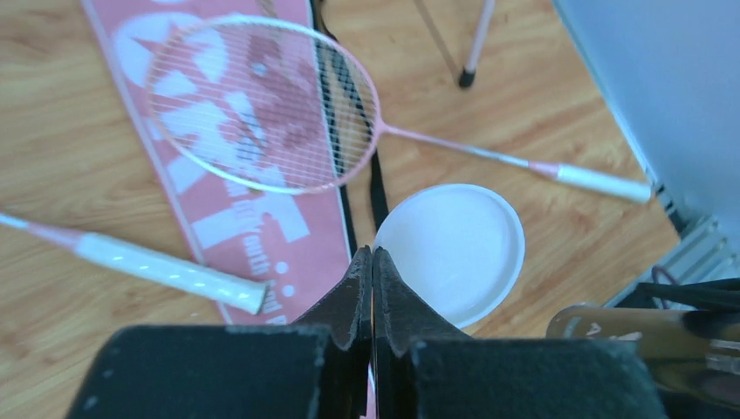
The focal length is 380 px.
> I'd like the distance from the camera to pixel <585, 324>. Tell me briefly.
About 289 millimetres from the camera.
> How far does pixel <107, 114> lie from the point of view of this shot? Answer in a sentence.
I'd say 370 millimetres.
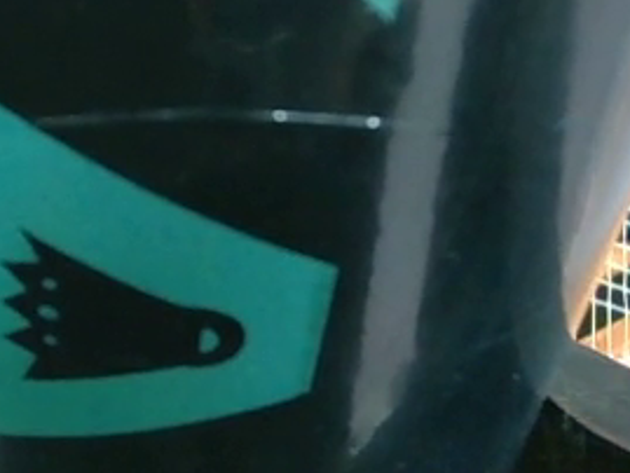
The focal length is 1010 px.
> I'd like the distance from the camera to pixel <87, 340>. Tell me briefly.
About 60 millimetres from the camera.
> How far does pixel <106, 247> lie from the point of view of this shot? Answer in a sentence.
I'd say 56 millimetres.
